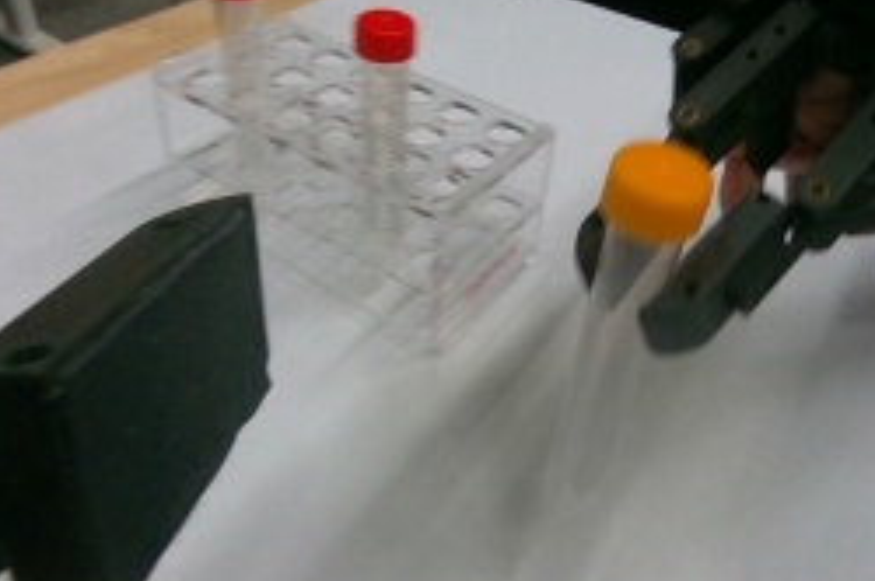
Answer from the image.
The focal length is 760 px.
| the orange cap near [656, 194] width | 2.0cm. |
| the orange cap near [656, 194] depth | 14.7cm. |
